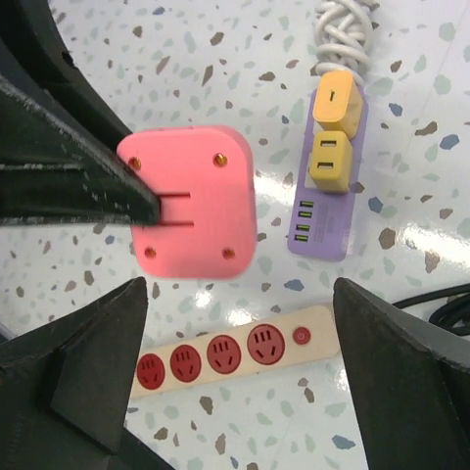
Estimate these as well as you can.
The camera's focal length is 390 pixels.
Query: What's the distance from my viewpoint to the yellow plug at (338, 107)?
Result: 30.3 cm
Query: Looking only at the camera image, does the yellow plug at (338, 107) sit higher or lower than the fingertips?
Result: higher
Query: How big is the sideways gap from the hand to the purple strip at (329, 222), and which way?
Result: right 7.7 cm
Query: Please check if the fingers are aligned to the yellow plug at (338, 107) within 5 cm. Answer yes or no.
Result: no
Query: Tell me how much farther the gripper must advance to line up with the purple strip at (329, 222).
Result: 14.8 cm
